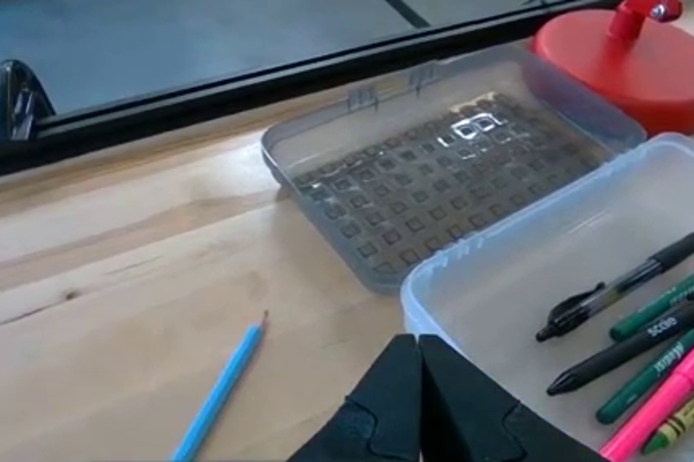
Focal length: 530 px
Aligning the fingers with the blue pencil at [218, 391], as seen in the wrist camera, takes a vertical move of 0.077 m down.
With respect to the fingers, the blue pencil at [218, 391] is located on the left.
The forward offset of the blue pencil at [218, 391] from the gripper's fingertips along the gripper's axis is 0.109 m.
